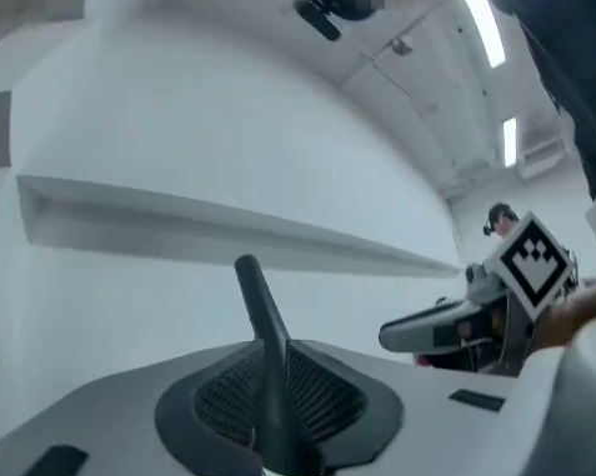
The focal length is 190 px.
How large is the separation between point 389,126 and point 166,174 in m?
2.442

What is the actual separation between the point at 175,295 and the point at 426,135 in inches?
118.66

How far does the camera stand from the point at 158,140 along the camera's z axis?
1.483 feet

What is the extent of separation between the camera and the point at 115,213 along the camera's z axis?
439 mm

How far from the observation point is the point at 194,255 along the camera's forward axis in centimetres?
56.6

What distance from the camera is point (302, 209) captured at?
2.404 ft

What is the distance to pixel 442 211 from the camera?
2814 mm

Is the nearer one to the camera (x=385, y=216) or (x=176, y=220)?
(x=176, y=220)

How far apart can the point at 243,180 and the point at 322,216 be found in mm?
360

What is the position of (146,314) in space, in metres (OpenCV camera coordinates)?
(-0.436, 0.222, 0.422)

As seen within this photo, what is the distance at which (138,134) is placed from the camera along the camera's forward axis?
41.6cm

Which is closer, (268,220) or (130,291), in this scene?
(130,291)

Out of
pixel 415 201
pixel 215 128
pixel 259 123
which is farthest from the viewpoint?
pixel 415 201

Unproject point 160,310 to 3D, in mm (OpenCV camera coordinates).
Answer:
(-405, 216, 450)

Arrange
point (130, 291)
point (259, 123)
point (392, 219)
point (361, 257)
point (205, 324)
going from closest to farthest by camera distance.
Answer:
point (130, 291) < point (205, 324) < point (259, 123) < point (361, 257) < point (392, 219)

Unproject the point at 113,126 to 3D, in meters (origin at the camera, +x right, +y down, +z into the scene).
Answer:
(-0.544, -0.352, 0.368)

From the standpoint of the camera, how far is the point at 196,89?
0.605 meters

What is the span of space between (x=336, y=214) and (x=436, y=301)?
6.208ft

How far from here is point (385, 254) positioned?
130.8cm

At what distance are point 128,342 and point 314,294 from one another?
0.717 meters

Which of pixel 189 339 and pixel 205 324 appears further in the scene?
pixel 205 324

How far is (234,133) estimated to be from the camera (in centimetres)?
64.8

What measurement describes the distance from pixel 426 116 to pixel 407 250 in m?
1.760
